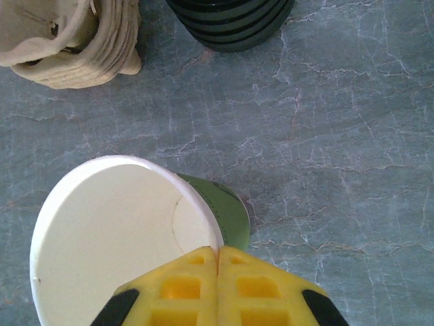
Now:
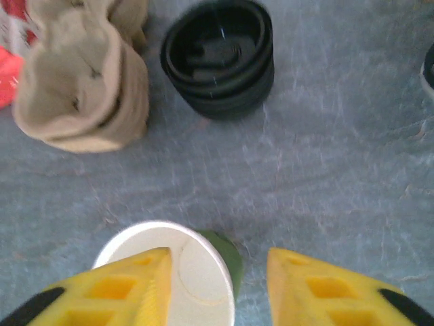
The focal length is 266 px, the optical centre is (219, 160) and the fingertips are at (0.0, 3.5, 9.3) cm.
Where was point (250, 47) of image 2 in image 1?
out of view
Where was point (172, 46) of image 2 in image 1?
out of view
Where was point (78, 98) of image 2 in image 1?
[57, 23]
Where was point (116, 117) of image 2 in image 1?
[94, 41]
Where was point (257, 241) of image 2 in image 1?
[265, 198]
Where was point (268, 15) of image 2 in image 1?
out of view
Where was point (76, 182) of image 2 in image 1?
[67, 127]
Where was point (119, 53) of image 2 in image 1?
out of view
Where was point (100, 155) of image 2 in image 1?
[90, 97]
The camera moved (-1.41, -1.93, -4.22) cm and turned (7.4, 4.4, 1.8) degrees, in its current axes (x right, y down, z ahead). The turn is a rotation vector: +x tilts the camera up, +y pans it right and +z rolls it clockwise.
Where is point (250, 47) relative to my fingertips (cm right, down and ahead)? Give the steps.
In image 1: out of view, so can't triangulate
Estimated depth ≈ 22.1 cm
Right of the camera = (x - centre x) * depth / focal length = (250 - 219) * 22.1 / 266 = 2.6 cm
Down from the camera = (y - centre y) * depth / focal length = (47 - 160) * 22.1 / 266 = -9.4 cm
Offset = (right, down, depth) - fingertips = (2.6, -9.4, 22.1) - (0.0, 3.5, 9.3) = (2.6, -12.9, 12.8) cm
Between the fingers? no
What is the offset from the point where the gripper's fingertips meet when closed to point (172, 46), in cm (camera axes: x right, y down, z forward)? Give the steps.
In image 1: out of view, so can't triangulate
Estimated depth ≈ 22.5 cm
Right of the camera = (x - centre x) * depth / focal length = (172 - 219) * 22.5 / 266 = -4.0 cm
Down from the camera = (y - centre y) * depth / focal length = (46 - 160) * 22.5 / 266 = -9.6 cm
Offset = (right, down, depth) - fingertips = (-4.0, -9.6, 22.5) - (0.0, 3.5, 9.3) = (-4.0, -13.1, 13.2) cm
Between the fingers? no
